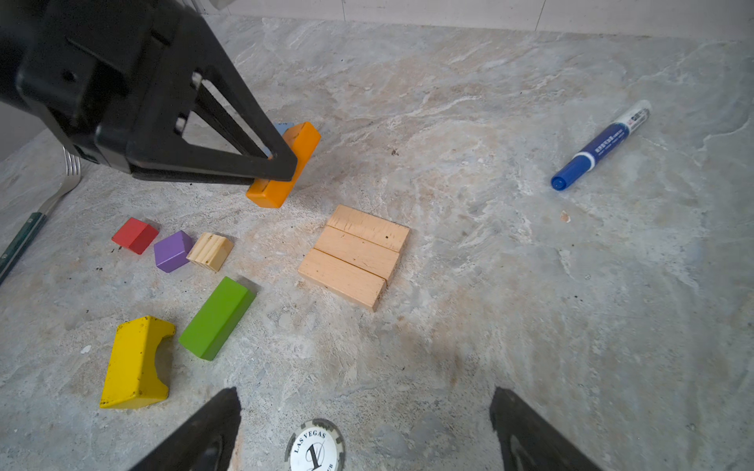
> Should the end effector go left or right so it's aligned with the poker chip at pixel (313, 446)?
Left
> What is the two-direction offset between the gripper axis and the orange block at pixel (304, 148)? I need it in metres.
Left by 0.04 metres, up by 0.07 metres
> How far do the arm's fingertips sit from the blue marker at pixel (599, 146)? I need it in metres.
0.30 metres
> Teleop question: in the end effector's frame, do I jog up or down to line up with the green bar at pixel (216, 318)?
Down
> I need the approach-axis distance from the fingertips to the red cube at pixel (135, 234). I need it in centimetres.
20 centimetres
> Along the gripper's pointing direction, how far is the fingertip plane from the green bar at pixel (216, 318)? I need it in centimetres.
11 centimetres
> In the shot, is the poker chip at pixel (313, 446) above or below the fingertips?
Below
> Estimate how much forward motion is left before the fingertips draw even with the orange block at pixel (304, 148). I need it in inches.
5 inches
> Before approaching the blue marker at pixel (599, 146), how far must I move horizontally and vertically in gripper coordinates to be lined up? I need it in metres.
Right by 0.22 metres, up by 0.06 metres
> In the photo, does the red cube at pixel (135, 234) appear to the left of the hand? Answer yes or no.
Yes
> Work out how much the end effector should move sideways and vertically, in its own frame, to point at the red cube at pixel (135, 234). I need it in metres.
Left by 0.24 metres, down by 0.02 metres
